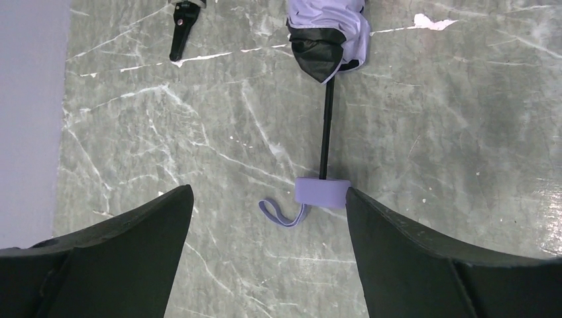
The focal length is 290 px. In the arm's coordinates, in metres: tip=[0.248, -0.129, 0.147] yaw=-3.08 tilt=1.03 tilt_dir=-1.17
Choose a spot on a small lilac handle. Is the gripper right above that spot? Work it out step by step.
Small lilac handle: pixel (323, 192)
Going straight down, the gripper lands at: (335, 188)
Gap right in the picture ~ -0.011 m
Gap up in the picture ~ -0.003 m
Picture right, in the arm's axes = (cos(yaw), sin(yaw)) = (cos(-3.08), sin(-3.08)) = (-0.998, -0.062)
Picture up, in the arm's axes = (-sin(yaw), cos(yaw)) = (0.062, -0.998)
Move = gap right * picture right + gap up * picture up = -0.011 * (-0.998, -0.062) + (-0.003) * (0.062, -0.998) = (0.011, 0.004) m
New position = tip + move = (0.248, -0.129) + (0.011, 0.004) = (0.259, -0.125) m
Distance to move = sqrt(0.011**2 + 0.004**2) = 0.012 m
Lined up (within 0.02 m)? 0.012 < 0.02, so yes
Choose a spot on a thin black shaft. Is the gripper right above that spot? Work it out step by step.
Thin black shaft: pixel (325, 126)
Going straight down, the gripper lands at: (335, 188)
Gap right in the picture ~ -0.014 m
Gap up in the picture ~ 0.058 m
Picture right, in the arm's axes = (cos(yaw), sin(yaw)) = (cos(-3.08), sin(-3.08)) = (-0.998, -0.062)
Picture up, in the arm's axes = (-sin(yaw), cos(yaw)) = (0.062, -0.998)
Move = gap right * picture right + gap up * picture up = -0.014 * (-0.998, -0.062) + 0.058 * (0.062, -0.998) = (0.018, -0.057) m
New position = tip + move = (0.248, -0.129) + (0.018, -0.057) = (0.266, -0.186) m
Distance to move = sqrt(0.018**2 + (-0.057)**2) = 0.060 m
Lined up (within 0.02 m)? 0.060 >= 0.02, so no
